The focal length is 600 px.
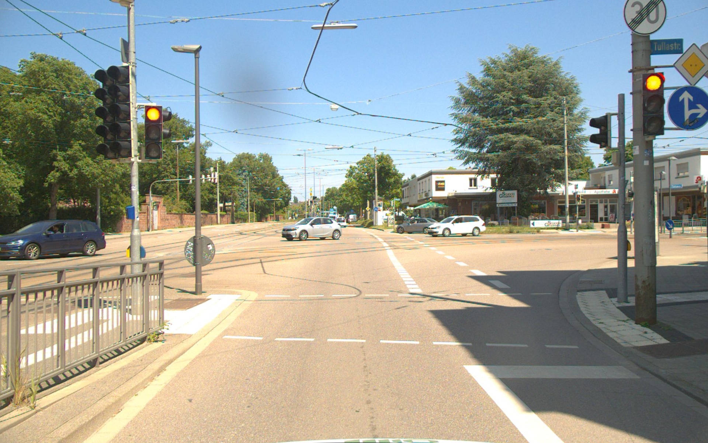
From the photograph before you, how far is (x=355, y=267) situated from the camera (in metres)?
18.0

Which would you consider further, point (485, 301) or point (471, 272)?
point (471, 272)

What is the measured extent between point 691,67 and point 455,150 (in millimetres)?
56470

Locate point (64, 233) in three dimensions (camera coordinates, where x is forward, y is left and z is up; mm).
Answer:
(24216, 12012, -624)

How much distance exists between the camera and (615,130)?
10.3 meters

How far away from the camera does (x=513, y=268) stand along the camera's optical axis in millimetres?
17079

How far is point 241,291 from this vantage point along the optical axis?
12.4m

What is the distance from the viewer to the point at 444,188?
7678cm

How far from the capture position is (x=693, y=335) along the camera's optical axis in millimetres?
7519

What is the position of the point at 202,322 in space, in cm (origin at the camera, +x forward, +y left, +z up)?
(876, 231, -147)

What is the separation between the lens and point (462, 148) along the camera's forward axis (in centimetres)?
6724

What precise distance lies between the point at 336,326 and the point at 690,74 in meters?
5.97

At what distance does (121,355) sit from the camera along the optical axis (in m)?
6.42

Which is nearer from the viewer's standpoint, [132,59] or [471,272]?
[132,59]

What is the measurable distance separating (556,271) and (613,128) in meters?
6.35

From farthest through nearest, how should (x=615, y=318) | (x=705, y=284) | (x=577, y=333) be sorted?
(x=705, y=284)
(x=615, y=318)
(x=577, y=333)

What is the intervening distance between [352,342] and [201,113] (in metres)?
6.24

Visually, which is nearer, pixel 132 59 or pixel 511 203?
pixel 132 59

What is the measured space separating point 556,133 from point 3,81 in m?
50.0

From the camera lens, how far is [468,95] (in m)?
65.8

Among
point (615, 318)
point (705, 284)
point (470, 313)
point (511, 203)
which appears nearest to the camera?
point (615, 318)

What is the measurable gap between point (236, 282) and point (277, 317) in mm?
4979

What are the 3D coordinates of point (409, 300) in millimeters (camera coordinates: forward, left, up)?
(11038, -918, -1453)
